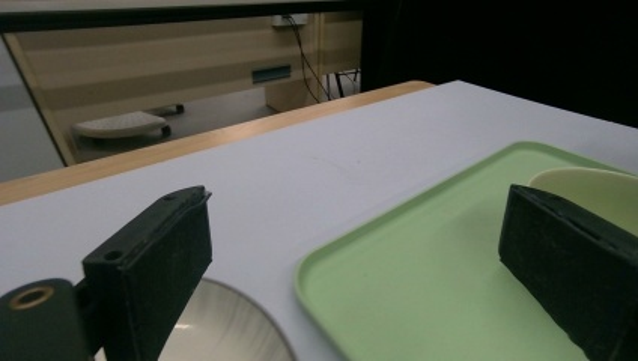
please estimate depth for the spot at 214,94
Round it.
About 140 cm.
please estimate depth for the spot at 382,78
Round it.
About 159 cm.
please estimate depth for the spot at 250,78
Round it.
About 145 cm.
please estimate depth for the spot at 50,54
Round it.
About 102 cm.
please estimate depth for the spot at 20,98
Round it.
About 102 cm.
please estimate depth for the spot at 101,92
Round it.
About 115 cm.
